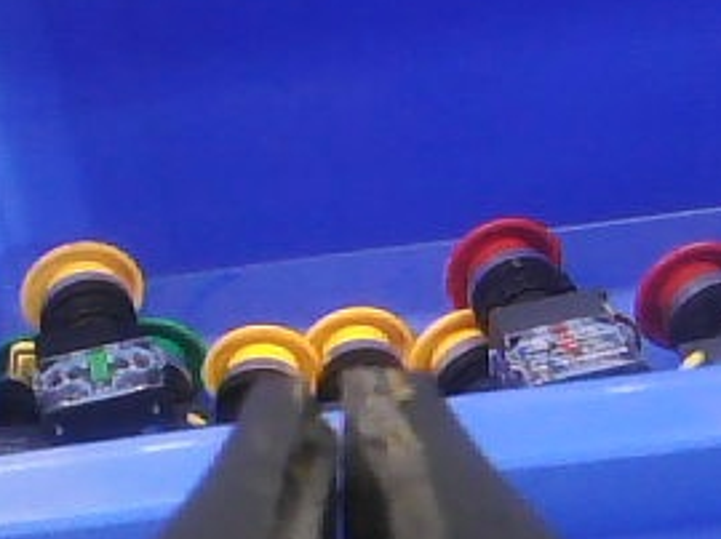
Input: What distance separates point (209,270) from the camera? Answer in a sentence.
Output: Point (209,270) sits about 51.3 cm away.
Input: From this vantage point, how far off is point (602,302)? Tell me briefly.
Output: 38.1 cm from the camera.
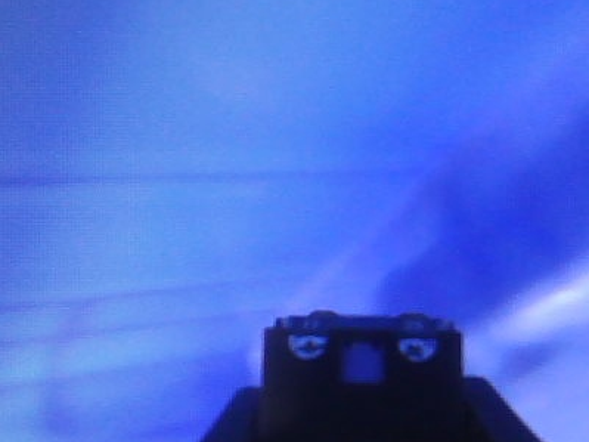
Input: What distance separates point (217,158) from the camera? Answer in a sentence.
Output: Point (217,158) sits about 15.7 cm away.
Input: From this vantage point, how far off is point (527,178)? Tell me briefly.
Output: 16.2 cm from the camera.
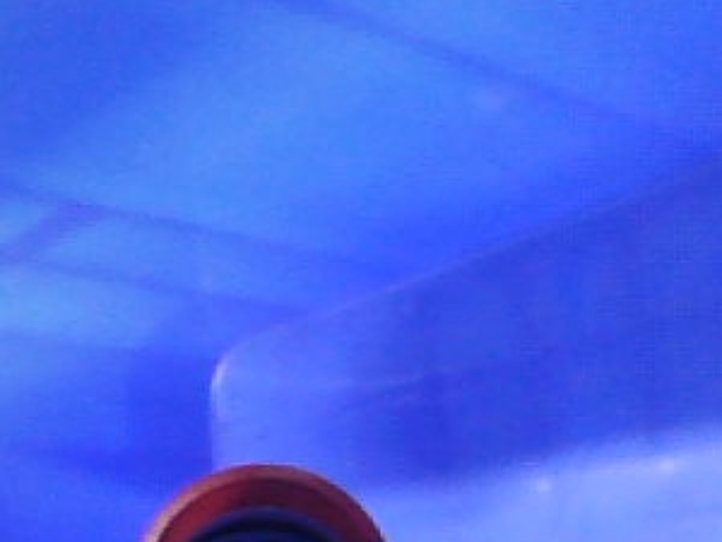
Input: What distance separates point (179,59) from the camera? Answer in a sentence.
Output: Point (179,59) sits about 14.8 cm away.
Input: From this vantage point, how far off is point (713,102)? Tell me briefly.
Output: 17.8 cm from the camera.
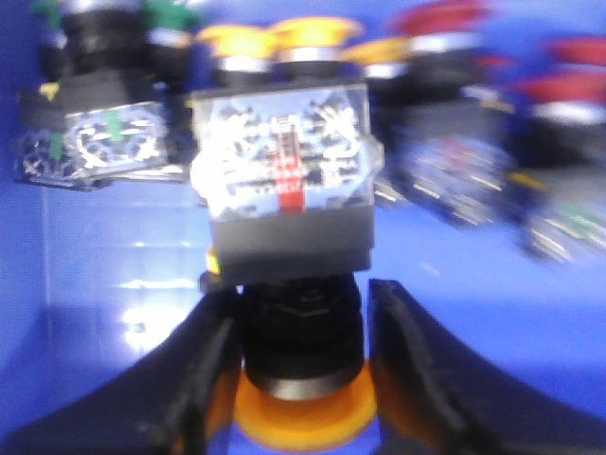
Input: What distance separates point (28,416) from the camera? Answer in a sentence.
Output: Point (28,416) sits about 22.3 cm away.
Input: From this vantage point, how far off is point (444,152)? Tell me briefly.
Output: 18.2 cm from the camera.
